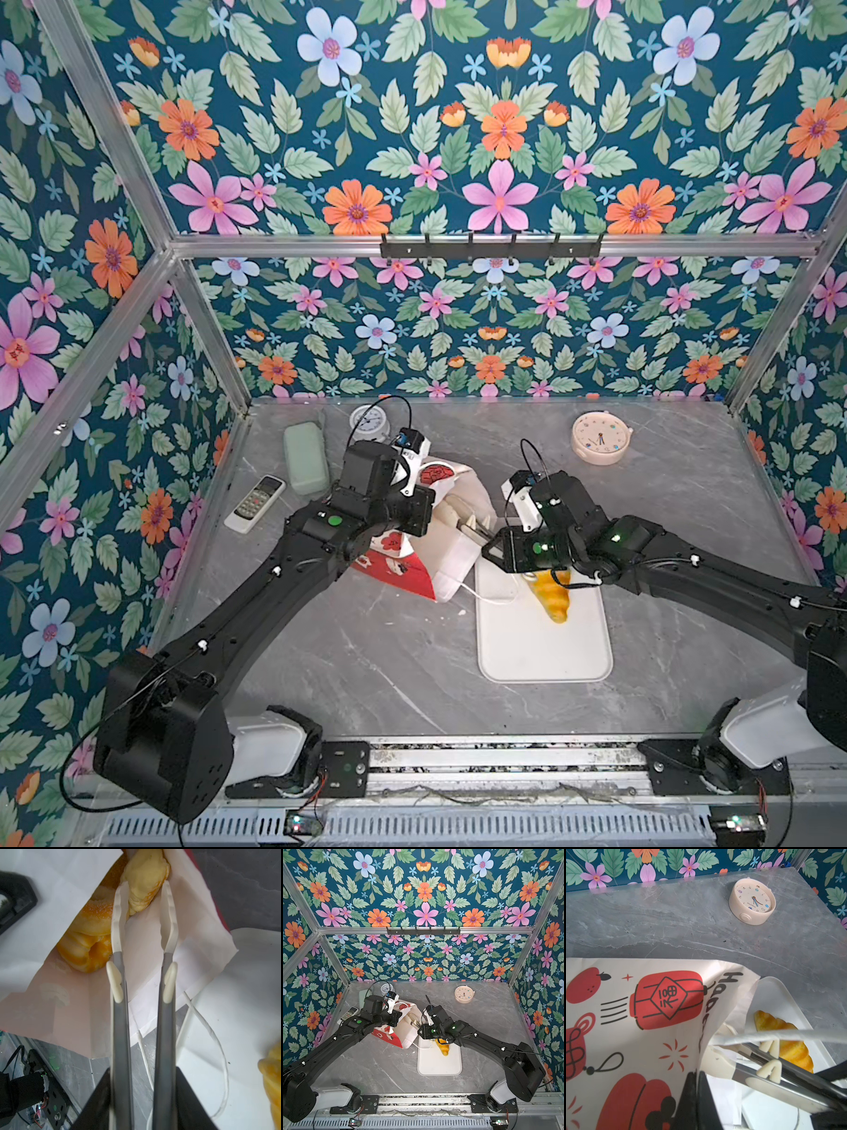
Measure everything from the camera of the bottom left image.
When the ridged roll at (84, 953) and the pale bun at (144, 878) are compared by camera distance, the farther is the ridged roll.
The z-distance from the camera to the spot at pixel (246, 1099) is 0.18 metres.
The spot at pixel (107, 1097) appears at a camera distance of 0.07 metres.
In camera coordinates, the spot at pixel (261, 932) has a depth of 0.18 metres.
